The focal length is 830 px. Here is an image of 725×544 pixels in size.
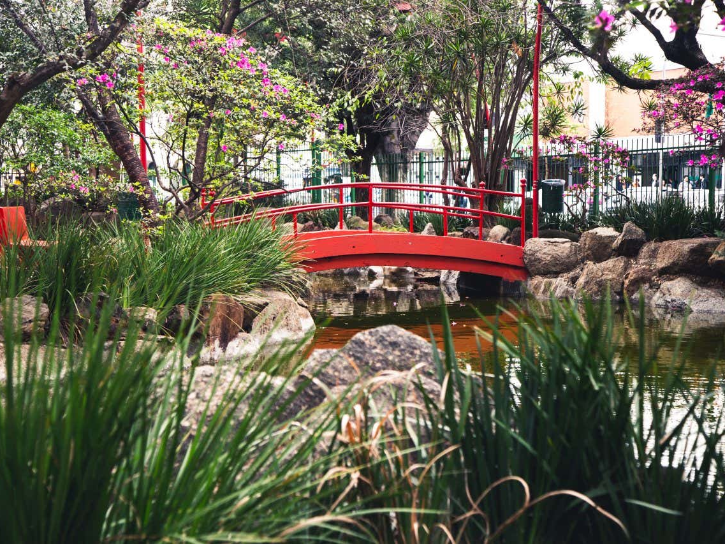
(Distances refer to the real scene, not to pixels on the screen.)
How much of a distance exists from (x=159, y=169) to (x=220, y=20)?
6.96 metres

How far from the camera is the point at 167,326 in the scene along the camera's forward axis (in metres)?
7.78

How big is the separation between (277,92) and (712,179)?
8854 mm

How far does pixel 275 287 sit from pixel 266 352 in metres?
1.19

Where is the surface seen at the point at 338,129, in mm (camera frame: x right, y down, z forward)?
(-387, -2282, 13336)

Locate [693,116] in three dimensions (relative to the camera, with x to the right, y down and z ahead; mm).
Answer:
(5217, -2452, 13150)

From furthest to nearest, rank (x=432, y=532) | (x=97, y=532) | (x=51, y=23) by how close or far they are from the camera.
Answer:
(x=51, y=23) > (x=432, y=532) > (x=97, y=532)

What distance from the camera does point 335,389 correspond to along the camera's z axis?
2.62 metres

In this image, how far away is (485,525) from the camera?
2.10 meters

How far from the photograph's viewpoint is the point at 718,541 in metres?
2.03

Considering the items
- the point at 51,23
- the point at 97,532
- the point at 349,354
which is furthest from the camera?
the point at 51,23

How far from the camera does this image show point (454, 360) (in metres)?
2.00

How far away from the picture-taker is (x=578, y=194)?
15.9 metres

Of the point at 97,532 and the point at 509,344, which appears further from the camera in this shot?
the point at 509,344

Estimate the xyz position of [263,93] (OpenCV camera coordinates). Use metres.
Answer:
(-1.18, -2.14, 10.01)

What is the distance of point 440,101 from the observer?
1876 centimetres

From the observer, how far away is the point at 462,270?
13295 millimetres

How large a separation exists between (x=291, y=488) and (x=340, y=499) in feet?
0.36

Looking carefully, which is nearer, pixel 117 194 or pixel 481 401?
pixel 481 401

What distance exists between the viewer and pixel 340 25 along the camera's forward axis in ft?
55.1

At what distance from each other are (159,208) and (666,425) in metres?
9.60

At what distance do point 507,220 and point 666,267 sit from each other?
4529 millimetres

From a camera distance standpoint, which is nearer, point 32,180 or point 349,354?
point 349,354
